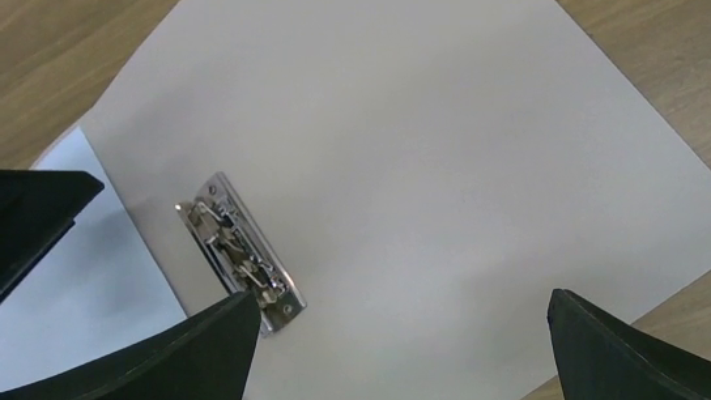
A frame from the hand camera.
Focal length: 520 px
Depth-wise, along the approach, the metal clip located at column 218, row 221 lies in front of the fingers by 12 centimeters.
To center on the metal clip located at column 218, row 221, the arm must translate left.
